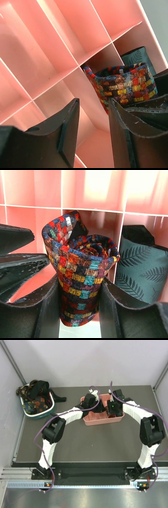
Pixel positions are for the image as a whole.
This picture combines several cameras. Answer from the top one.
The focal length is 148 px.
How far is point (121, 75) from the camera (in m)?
0.132
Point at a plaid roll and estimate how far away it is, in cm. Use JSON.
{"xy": [124, 84], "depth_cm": 13.6}
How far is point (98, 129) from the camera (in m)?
0.246
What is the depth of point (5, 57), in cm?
18.1
